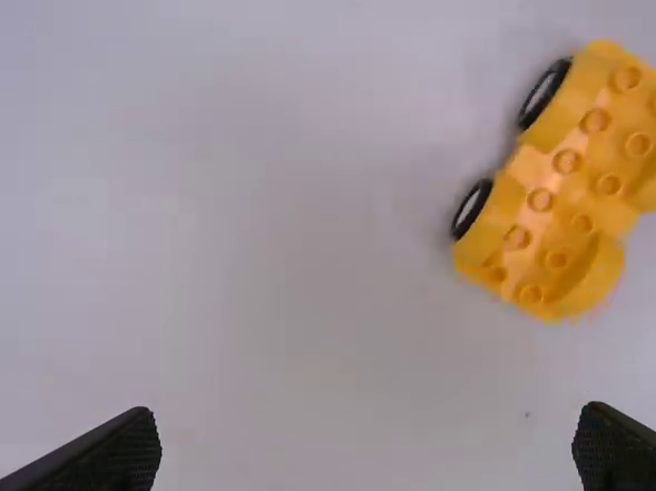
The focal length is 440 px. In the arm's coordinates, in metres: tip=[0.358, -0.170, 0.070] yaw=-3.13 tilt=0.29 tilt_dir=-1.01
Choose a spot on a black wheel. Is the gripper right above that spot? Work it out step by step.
Black wheel: at (473, 207)
Spot straight below the gripper: (403, 300)
Error right in the picture ≈ 0.027 m
Error up in the picture ≈ 0.043 m
Picture right, in the arm's axes = (cos(yaw), sin(yaw)) = (cos(-3.13), sin(-3.13)) = (-1.000, -0.012)
Picture up, in the arm's axes = (-sin(yaw), cos(yaw)) = (0.012, -1.000)
Move = error right × picture right + error up × picture up = 0.027 × (-1.000, -0.012) + 0.043 × (0.012, -1.000) = (-0.026, -0.043) m
Goal = tip + move = (0.358, -0.170) + (-0.026, -0.043) = (0.332, -0.213) m
Length of the move = √((-0.026)² + (-0.043)²) = 0.050 m
Lined up (within 0.02 m)? 0.050 ≥ 0.02, so no
